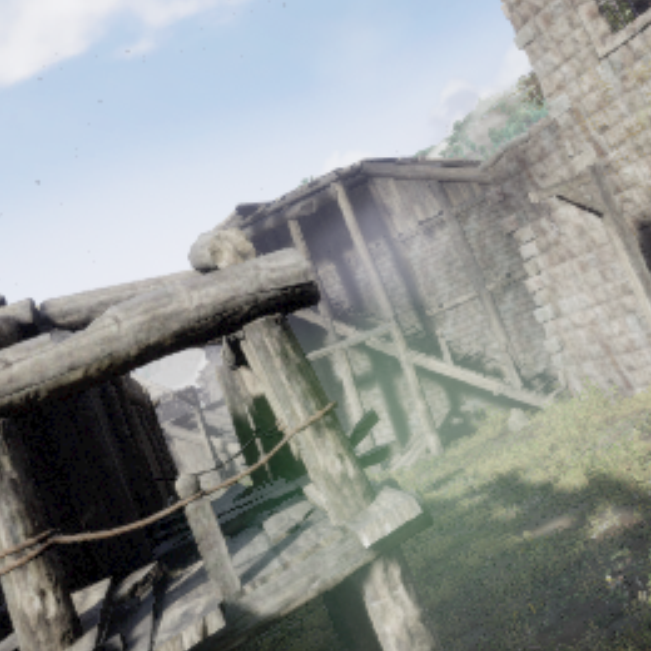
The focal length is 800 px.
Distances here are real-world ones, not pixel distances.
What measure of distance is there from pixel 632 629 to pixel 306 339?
73.6 ft

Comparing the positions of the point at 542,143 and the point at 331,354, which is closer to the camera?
the point at 542,143

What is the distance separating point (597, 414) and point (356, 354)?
12.4 m

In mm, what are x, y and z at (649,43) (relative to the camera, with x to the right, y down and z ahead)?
(5994, -5155, 13674)

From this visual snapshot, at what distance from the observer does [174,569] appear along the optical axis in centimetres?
882

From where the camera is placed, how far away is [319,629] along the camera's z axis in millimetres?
14258

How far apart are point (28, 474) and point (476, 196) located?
22.5 m

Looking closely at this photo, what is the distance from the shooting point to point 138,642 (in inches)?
263

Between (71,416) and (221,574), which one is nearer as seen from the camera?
(221,574)

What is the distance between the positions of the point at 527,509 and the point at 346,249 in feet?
52.2

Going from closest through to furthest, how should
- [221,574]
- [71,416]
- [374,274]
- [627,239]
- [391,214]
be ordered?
[221,574]
[71,416]
[627,239]
[374,274]
[391,214]

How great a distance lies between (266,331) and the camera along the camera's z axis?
728 centimetres

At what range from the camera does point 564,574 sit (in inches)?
488

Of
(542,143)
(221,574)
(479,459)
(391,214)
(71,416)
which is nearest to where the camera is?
(221,574)

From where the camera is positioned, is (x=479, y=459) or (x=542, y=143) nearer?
(x=542, y=143)

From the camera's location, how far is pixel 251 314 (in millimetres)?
7342

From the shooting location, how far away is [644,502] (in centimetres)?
1402

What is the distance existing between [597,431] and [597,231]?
179 inches

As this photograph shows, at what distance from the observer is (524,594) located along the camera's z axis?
1190cm

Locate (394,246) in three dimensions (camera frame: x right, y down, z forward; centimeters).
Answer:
(258, -304, 2928)

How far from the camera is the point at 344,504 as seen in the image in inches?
276

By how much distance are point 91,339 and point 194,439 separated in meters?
35.8

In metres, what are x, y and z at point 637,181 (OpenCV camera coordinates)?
(6.17, -2.86, 15.24)
